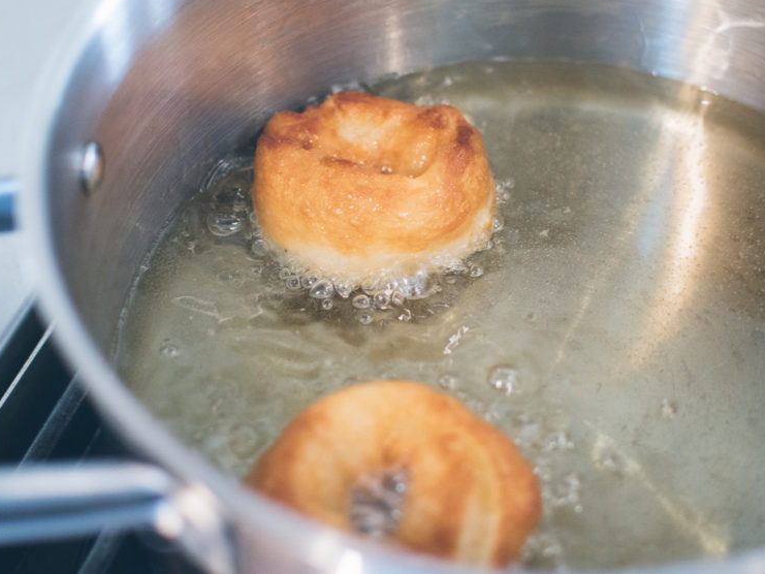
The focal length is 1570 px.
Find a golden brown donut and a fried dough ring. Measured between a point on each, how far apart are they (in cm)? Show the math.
Golden brown donut: at (413, 454), depth ≈ 42.4 cm
Fried dough ring: at (373, 187), depth ≈ 48.3 cm
Difference in the image plane ≈ 7.4 cm
Depth difference = 48.3 - 42.4 = 5.9 cm
Distance = sqrt(difference in the image plane^2 + depth difference^2) = sqrt(7.4^2 + 5.9^2) = 9.5 cm
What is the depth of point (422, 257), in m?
0.493
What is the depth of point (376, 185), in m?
0.484
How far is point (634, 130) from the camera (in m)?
0.560
